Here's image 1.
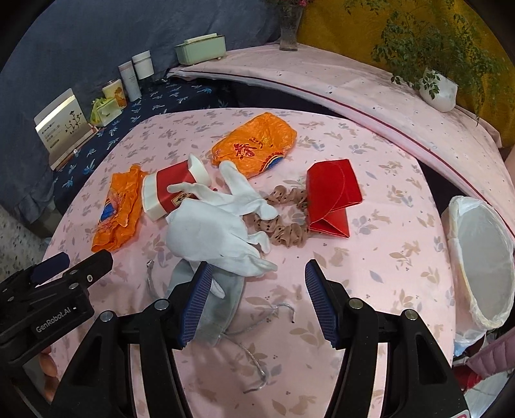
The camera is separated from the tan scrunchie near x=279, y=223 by 0.205 metres.
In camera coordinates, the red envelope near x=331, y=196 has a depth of 0.184 metres.
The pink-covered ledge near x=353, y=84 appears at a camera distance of 0.423 metres.
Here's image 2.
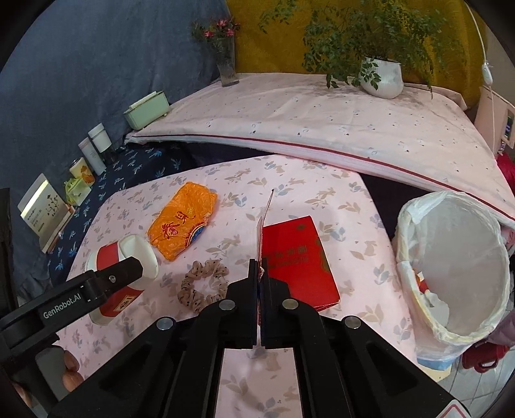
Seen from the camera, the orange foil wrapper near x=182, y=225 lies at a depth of 0.293 metres.
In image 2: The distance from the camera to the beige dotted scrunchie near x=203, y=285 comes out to 0.245 metres.
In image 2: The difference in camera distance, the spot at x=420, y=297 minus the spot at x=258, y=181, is -0.202 metres.
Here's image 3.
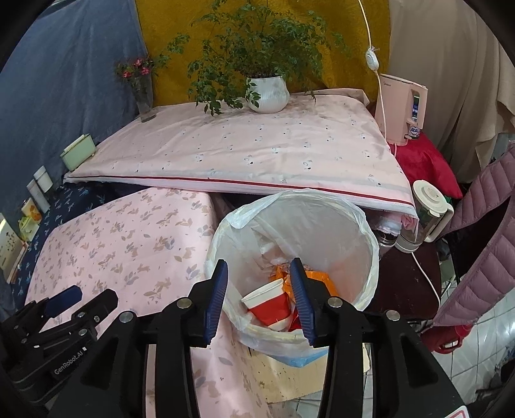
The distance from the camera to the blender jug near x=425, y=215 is 0.431 metres.
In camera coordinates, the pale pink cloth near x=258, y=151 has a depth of 0.445 metres.
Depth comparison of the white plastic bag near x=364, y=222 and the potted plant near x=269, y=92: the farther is the potted plant.
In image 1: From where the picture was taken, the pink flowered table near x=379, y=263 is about 0.186 metres away.
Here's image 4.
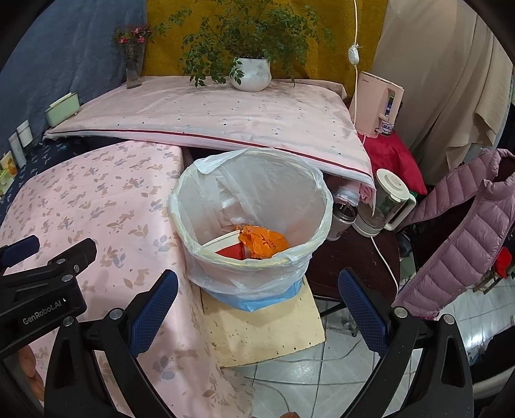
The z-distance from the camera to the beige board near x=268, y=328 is 0.397 metres.
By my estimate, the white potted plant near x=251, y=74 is 0.588 metres from the camera.
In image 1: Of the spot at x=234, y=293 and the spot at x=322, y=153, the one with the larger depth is the spot at x=322, y=153.
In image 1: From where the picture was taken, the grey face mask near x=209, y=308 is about 0.167 metres away.
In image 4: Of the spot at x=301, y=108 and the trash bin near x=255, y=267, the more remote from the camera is the spot at x=301, y=108.
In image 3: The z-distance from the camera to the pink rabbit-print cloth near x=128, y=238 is 0.349 metres.
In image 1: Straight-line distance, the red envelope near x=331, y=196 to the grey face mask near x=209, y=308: 0.157 metres.
